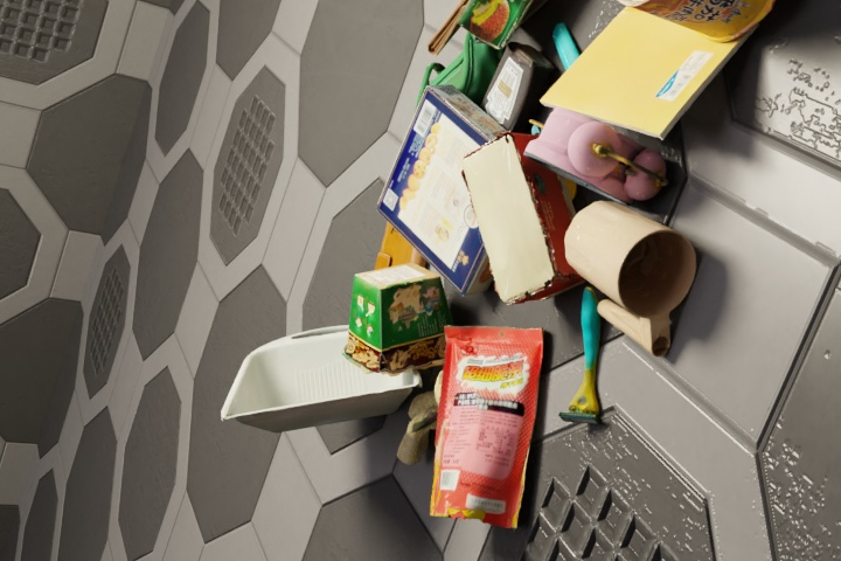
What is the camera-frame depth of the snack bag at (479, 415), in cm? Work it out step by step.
Edge pixels: (496, 327), (475, 519)
Real span across the line of sight ≈ 20.5 cm
Span in the image = √((496 − 475)² + (519 − 327)²) = 193 px
Focal length ≈ 1070 px
Depth = focal length × real span / span in the image = 1070 × 20.5 / 193 = 113.7 cm
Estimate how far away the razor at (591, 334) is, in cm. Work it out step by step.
Edge pixels: (584, 288), (583, 423)
Real span across the line of sight ≈ 13.2 cm
Span in the image = √((584 − 583)² + (423 − 288)²) = 135 px
Depth = focal length × real span / span in the image = 1070 × 13.2 / 135 = 104.6 cm
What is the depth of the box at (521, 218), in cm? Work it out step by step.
Edge pixels: (504, 134), (548, 297)
Real span across the line of sight ≈ 17.4 cm
Span in the image = √((548 − 504)² + (297 − 134)²) = 169 px
Depth = focal length × real span / span in the image = 1070 × 17.4 / 169 = 110.2 cm
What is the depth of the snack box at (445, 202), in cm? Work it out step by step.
Edge pixels: (455, 90), (433, 267)
Real span across the line of sight ≈ 20.9 cm
Span in the image = √((455 − 433)² + (267 − 90)²) = 178 px
Depth = focal length × real span / span in the image = 1070 × 20.9 / 178 = 125.6 cm
